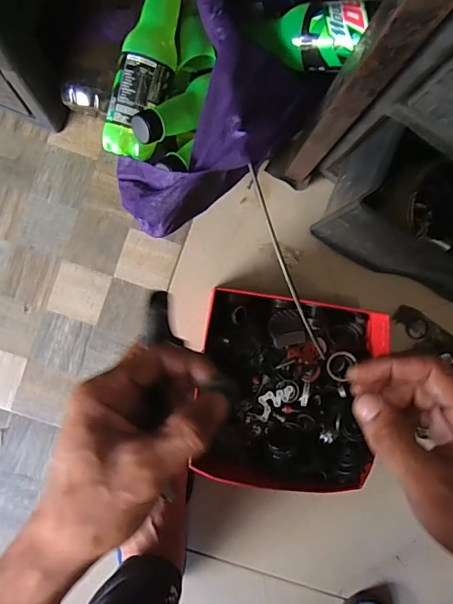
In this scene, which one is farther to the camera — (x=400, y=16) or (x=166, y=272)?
(x=166, y=272)

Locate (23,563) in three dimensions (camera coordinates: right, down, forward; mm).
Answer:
(-103, 133, 222)

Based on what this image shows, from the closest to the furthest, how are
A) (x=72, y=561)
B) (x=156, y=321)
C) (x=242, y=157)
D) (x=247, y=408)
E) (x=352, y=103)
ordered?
(x=72, y=561), (x=156, y=321), (x=352, y=103), (x=242, y=157), (x=247, y=408)

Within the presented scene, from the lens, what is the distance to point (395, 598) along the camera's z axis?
571 millimetres

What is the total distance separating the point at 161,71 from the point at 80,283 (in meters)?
0.261

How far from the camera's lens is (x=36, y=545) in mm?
222

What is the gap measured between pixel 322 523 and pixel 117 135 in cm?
53.3

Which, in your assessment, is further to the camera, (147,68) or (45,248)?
(45,248)

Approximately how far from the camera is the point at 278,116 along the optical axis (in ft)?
1.269

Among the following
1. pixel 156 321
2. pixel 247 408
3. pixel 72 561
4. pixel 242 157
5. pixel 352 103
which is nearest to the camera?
pixel 72 561

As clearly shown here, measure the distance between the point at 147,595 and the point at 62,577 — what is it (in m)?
0.188

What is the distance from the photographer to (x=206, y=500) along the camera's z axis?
1.829 feet

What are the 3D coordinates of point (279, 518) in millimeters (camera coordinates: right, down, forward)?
(69, 280, 564)

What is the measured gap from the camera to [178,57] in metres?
0.460

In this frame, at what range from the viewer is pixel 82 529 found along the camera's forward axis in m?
0.218

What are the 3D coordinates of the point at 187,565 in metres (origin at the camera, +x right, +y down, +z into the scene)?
(-0.049, 0.335, 0.553)

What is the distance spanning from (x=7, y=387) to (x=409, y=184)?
508 mm

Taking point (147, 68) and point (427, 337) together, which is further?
point (427, 337)

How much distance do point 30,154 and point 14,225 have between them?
9.0 cm

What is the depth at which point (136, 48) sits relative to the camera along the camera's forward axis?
1.427 ft

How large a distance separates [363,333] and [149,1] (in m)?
0.422

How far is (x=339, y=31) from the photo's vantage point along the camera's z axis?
38.1 centimetres

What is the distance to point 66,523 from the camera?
21.9 cm
